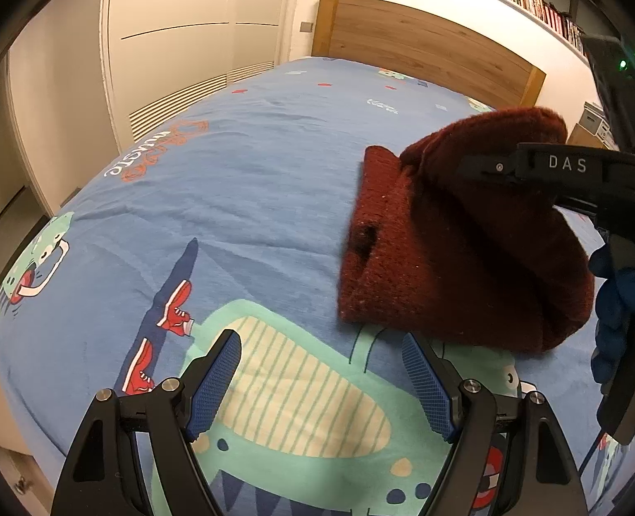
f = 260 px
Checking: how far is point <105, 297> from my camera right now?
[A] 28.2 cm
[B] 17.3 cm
B
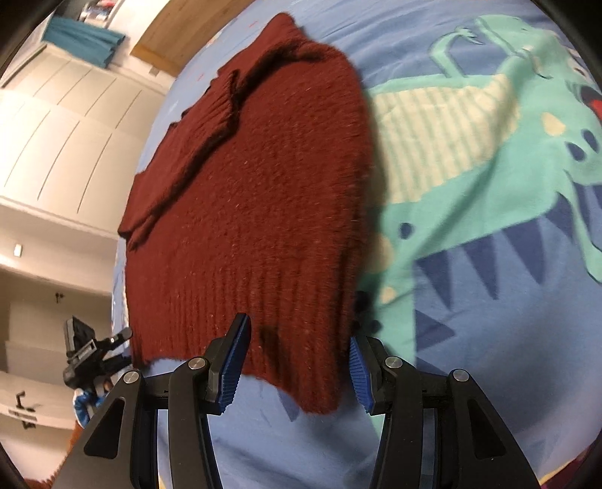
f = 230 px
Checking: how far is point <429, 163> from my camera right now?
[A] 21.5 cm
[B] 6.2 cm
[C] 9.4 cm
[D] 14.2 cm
C
